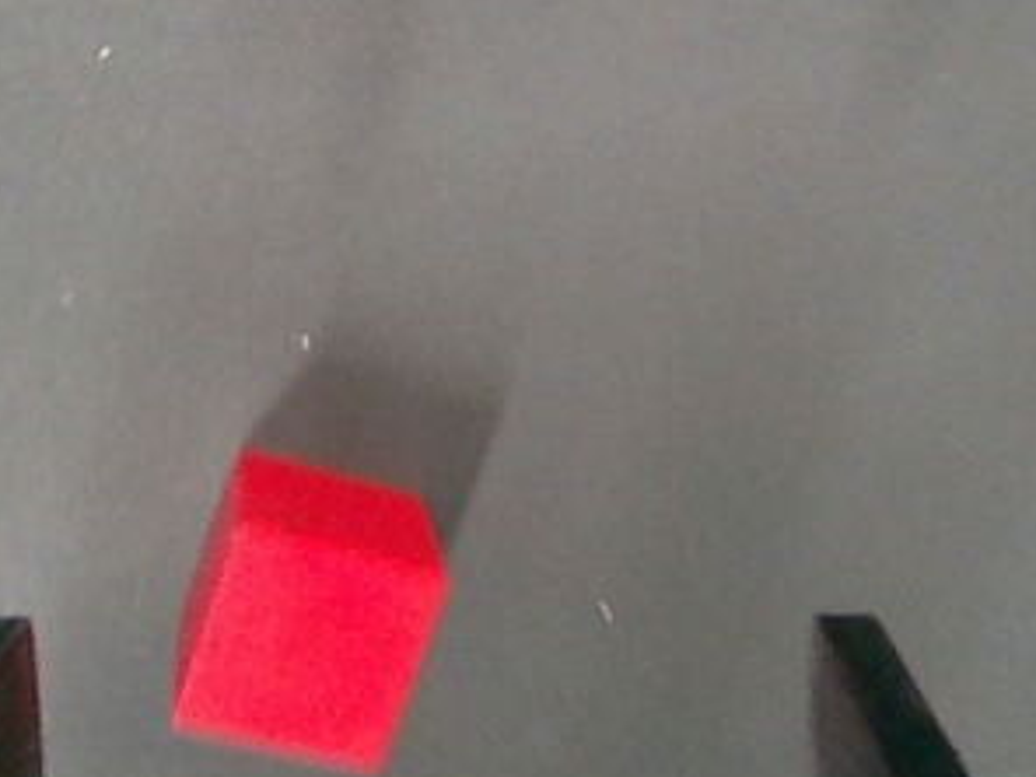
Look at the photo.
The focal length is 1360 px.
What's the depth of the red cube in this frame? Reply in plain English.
The red cube is at a depth of 8.1 inches.
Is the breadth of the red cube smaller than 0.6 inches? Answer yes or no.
No.
